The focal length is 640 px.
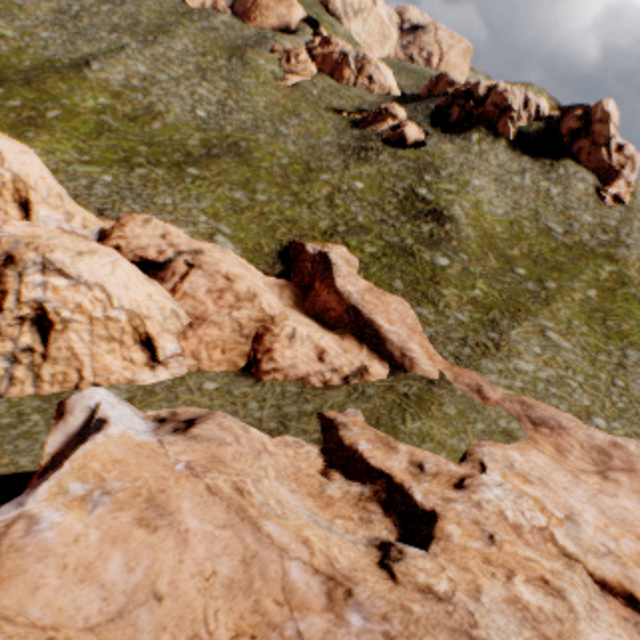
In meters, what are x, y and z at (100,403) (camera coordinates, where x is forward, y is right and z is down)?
(23.60, -7.60, 3.03)

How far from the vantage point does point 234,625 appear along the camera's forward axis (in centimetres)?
1668

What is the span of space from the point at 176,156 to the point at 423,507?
152 feet

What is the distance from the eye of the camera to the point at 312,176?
61.0m

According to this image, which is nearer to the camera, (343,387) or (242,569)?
(242,569)

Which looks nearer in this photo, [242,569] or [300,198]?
[242,569]

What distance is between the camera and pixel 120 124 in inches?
2517

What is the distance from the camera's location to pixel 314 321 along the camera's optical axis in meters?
40.0

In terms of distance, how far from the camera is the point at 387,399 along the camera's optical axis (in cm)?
3358

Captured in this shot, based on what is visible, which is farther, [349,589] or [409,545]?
[409,545]

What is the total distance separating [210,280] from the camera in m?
39.5

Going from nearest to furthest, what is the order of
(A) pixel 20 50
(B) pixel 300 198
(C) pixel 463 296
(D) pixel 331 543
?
(D) pixel 331 543
(C) pixel 463 296
(B) pixel 300 198
(A) pixel 20 50

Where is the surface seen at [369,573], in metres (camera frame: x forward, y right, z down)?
(17.87, 1.49, 7.30)

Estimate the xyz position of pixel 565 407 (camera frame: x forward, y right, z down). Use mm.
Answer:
(35052, 14211, 5044)

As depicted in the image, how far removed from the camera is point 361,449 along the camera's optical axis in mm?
27381

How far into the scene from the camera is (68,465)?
66.1ft

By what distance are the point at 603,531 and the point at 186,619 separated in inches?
667

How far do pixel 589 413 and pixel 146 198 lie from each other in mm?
36446

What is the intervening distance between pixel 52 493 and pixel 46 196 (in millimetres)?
30561

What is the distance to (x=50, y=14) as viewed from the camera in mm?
80198

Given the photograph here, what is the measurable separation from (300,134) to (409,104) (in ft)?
61.7

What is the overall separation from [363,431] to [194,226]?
85.3 ft

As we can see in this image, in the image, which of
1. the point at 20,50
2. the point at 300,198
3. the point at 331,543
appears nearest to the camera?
the point at 331,543
